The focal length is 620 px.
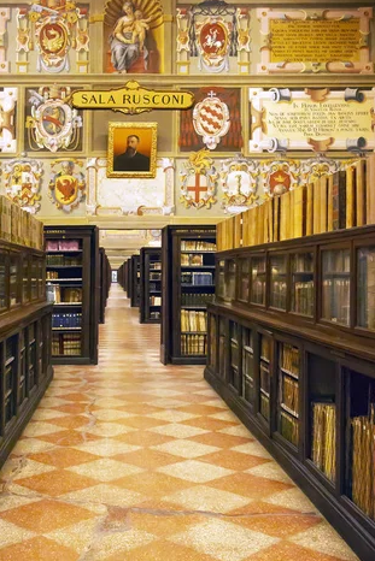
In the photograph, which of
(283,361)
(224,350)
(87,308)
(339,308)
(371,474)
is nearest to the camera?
(371,474)

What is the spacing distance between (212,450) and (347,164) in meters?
6.82

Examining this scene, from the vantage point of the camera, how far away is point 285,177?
1015 centimetres

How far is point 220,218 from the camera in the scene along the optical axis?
1015 cm

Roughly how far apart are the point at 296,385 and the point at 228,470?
0.78m

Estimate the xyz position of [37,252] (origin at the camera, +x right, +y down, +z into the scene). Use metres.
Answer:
(-1.66, -0.31, 6.84)

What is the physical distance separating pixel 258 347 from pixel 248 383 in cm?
60

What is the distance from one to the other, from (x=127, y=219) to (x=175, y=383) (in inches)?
130

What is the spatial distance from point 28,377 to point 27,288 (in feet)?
3.17

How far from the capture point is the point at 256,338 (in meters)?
5.21

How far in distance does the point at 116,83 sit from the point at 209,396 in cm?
565

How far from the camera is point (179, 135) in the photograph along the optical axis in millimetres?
10161

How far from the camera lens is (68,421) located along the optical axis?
5650 mm

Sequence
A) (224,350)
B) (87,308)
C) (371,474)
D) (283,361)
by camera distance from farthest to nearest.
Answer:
(87,308) > (224,350) > (283,361) > (371,474)

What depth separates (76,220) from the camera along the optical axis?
32.9 ft

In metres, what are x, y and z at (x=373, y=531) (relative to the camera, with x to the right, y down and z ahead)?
(0.84, 1.13, 2.73)

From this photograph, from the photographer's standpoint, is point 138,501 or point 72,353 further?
point 72,353

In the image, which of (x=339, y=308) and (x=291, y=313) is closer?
(x=339, y=308)

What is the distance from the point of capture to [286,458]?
4.15 metres

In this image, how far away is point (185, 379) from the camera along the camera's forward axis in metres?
8.23

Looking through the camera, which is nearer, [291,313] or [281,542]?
[281,542]

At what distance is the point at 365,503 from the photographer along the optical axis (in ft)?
9.42

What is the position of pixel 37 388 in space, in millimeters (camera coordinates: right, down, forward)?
(-1569, 1133, 6411)
